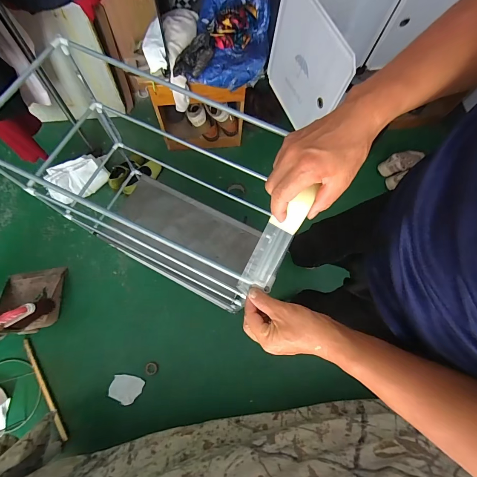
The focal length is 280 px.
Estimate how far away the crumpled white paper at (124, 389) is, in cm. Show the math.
Opposite edges: (136, 376), (121, 405)
Physical size ≈ 13.5 cm
Size in the image = sqrt((136 - 121)^2 + (405 - 376)^2) = 33 px
Depth = focal length * physical size / size in the image = 280 * 13.5 / 33 = 114.5 cm
